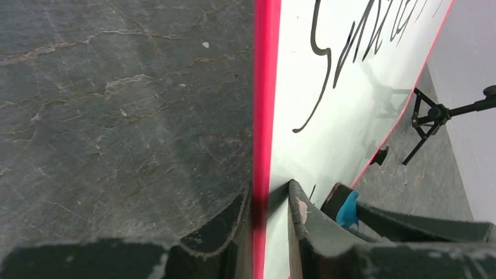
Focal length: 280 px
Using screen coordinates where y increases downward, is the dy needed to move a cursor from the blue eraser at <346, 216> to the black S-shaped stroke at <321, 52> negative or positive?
negative
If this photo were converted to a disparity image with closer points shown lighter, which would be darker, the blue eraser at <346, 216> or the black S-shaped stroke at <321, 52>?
the blue eraser
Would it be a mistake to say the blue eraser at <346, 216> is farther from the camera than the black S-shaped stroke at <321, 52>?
no
